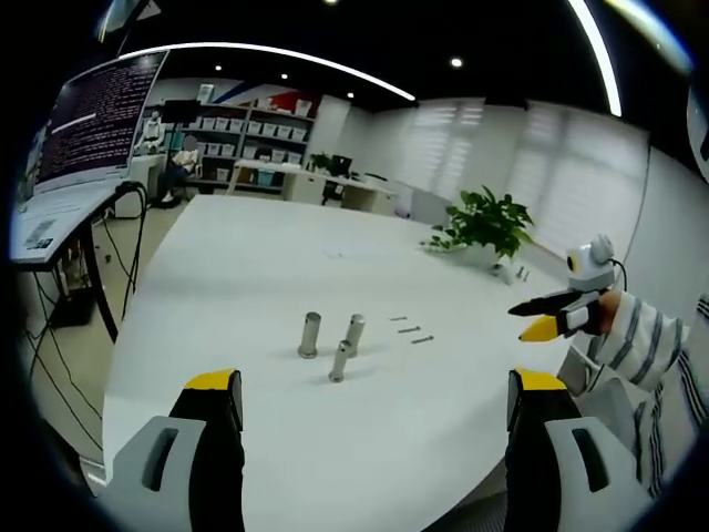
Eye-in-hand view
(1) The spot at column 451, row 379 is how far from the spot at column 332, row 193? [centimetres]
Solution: approx. 421.1 centimetres
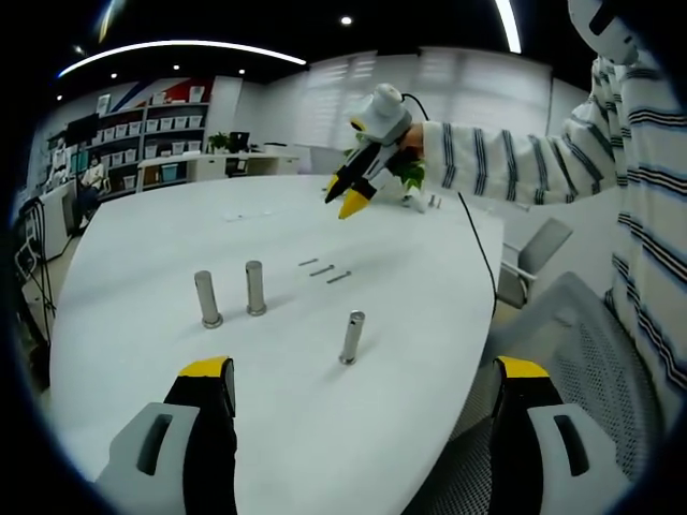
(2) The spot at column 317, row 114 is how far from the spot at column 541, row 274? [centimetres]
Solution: approx. 389.5 centimetres
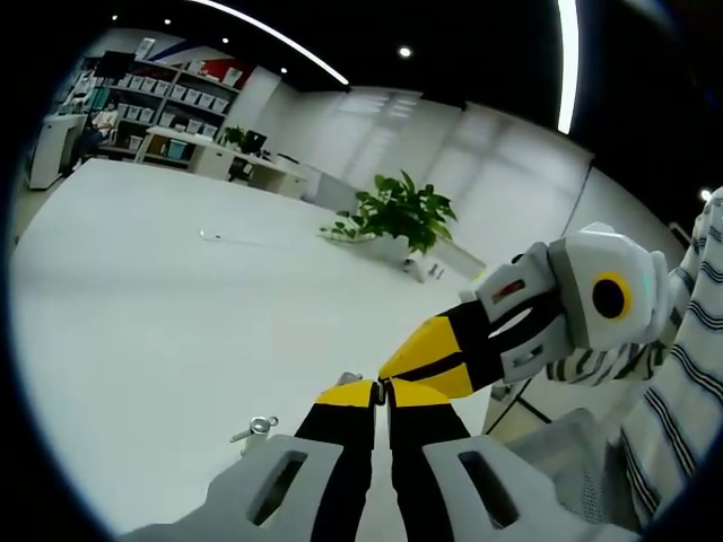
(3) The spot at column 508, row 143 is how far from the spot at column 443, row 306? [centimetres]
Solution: approx. 245.0 centimetres
